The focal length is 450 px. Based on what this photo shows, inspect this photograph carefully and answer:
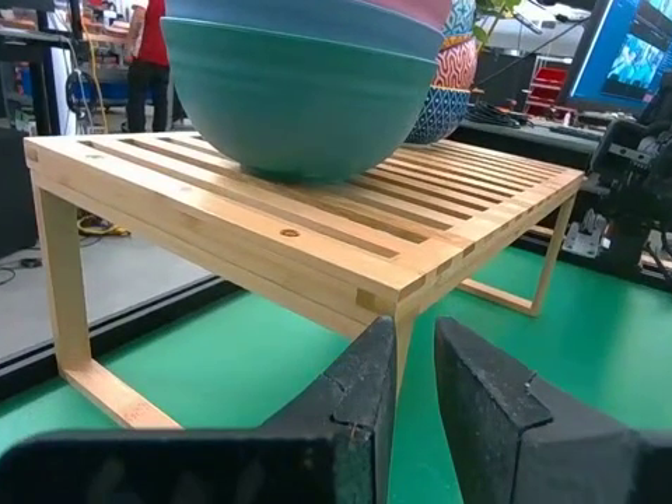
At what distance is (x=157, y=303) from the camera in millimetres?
430

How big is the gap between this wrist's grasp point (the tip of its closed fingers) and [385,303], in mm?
42

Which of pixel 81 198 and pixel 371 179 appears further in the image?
pixel 371 179

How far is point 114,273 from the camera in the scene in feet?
7.228

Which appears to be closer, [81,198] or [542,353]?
[81,198]

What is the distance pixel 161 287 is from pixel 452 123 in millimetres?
1940

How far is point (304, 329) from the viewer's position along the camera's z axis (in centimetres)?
43.3

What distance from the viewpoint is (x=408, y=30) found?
19.1 centimetres

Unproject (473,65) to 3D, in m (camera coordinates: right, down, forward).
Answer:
(0.125, -0.170, 0.401)

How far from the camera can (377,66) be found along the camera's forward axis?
19.0 cm

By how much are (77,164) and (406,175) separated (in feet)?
0.629

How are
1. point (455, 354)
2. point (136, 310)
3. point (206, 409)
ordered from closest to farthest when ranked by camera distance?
point (455, 354) → point (206, 409) → point (136, 310)

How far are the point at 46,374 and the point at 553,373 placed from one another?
0.414m

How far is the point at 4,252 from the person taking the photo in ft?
7.340

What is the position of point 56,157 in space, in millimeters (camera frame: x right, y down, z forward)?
(-147, -50, 252)

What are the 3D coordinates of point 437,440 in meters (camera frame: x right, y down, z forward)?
(0.073, 0.134, 0.317)

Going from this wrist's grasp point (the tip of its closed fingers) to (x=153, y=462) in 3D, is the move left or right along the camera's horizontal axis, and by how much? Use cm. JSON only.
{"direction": "left", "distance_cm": 3.4}

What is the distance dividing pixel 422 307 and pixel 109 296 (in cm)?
209.8

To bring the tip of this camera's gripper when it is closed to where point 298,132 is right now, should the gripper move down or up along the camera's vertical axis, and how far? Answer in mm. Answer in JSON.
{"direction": "up", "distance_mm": 75}

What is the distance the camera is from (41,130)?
3.070 meters

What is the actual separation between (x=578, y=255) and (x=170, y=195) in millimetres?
642

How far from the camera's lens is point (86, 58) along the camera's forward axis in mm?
2942

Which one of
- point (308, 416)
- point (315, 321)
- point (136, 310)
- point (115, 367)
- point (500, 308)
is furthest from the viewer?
point (500, 308)

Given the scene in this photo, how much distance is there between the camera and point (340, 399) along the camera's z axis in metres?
0.066

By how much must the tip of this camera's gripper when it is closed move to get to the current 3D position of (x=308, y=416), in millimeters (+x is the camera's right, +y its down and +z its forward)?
(-23, 2, -46)

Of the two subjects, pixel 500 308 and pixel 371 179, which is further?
pixel 500 308

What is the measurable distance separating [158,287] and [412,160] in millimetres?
1963
